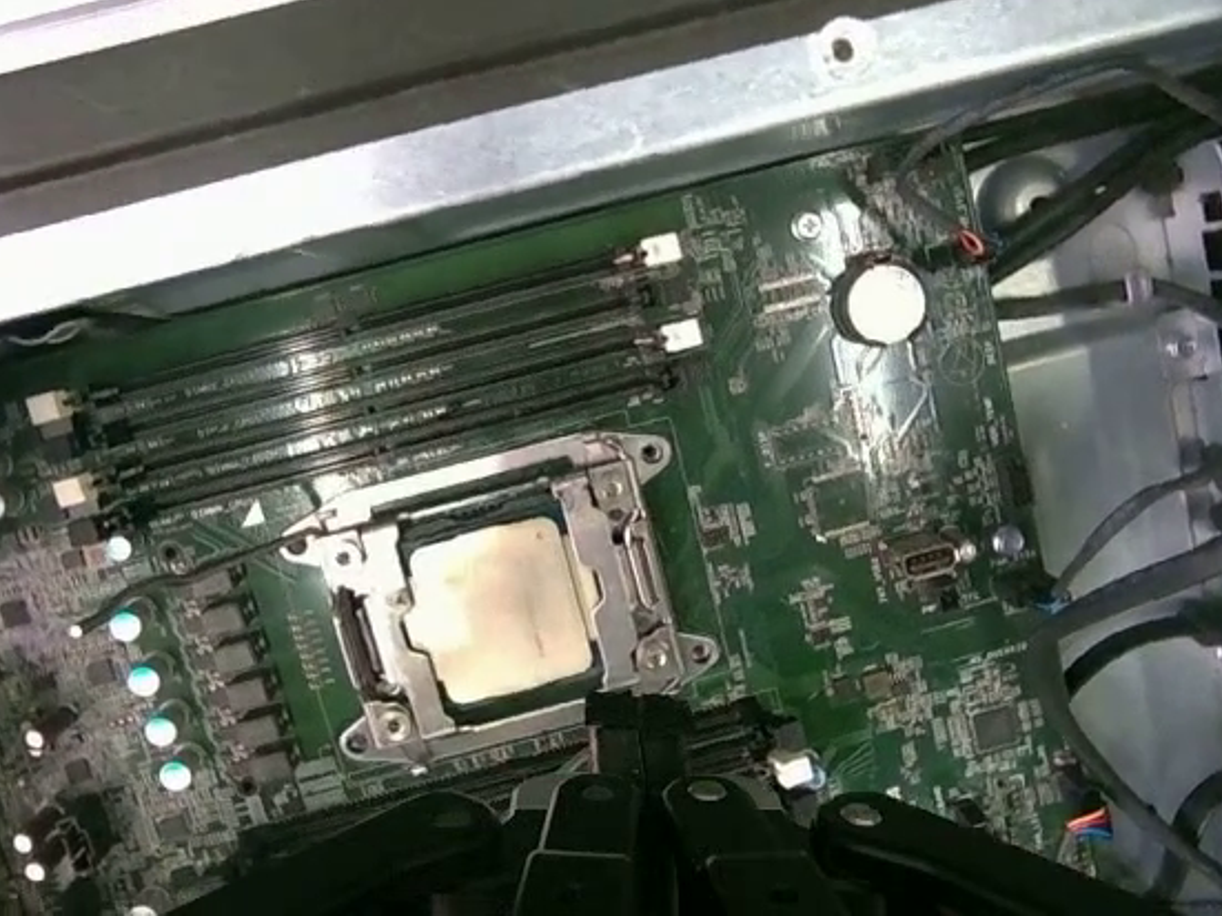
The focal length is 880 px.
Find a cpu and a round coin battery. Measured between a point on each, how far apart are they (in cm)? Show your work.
Cpu: at (495, 606), depth ~ 22.5 cm
Round coin battery: at (879, 302), depth ~ 22.4 cm
Gap across the image ~ 12.5 cm
Depth gap = 22.5 - 22.4 = 0.1 cm
Total distance = sqrt(gap across the image**2 + depth gap**2) = sqrt(12.5**2 + 0.1**2) = 12.5 cm
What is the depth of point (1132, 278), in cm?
24.2
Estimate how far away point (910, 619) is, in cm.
24.0
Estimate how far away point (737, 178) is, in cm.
22.4
